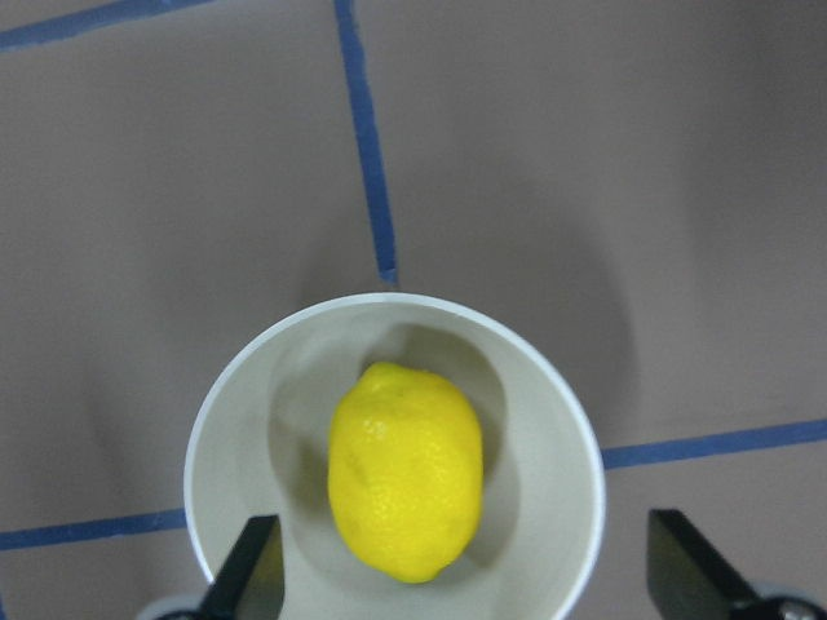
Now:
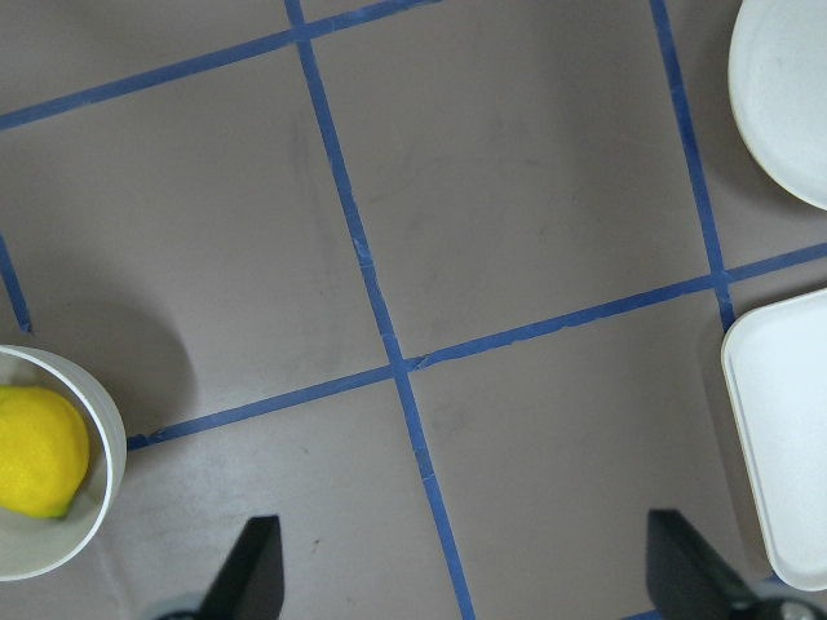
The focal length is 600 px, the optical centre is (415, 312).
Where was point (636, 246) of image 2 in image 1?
out of view
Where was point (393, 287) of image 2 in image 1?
out of view
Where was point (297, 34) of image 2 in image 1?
out of view
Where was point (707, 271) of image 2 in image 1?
out of view
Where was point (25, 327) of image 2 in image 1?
[388, 272]
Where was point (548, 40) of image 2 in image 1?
out of view
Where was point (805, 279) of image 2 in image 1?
out of view
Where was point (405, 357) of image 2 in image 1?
out of view
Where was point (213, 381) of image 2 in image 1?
[675, 387]
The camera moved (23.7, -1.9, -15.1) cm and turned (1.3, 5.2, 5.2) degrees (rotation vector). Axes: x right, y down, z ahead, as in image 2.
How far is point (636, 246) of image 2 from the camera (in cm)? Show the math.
Match in image 1: out of view, so can't triangulate
Depth by eye ≈ 42.1 cm
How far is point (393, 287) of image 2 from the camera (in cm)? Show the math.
Match in image 1: out of view, so can't triangulate
Depth by eye ≈ 42.1 cm
